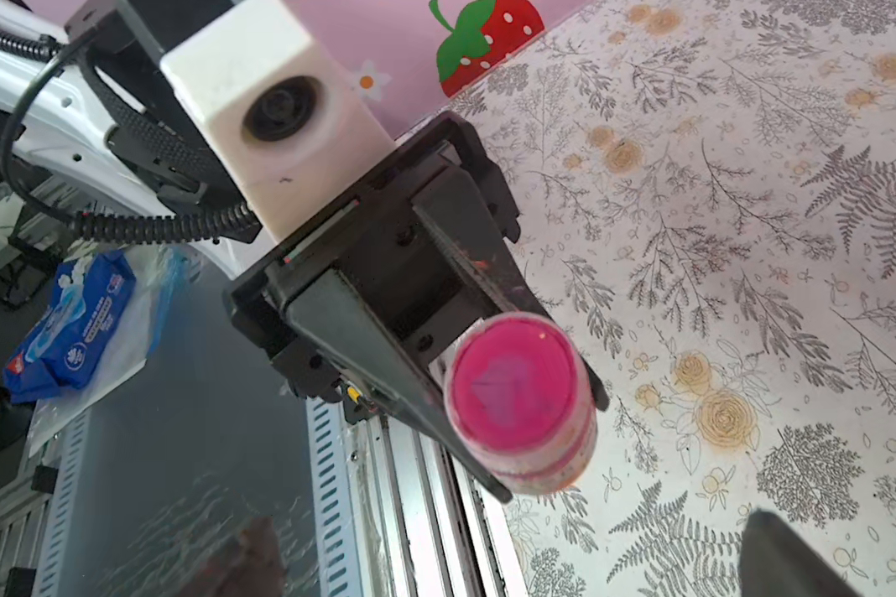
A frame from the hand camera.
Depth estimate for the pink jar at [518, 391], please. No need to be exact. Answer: Approximately 5 in.
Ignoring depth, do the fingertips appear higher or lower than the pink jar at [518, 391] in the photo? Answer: Lower.
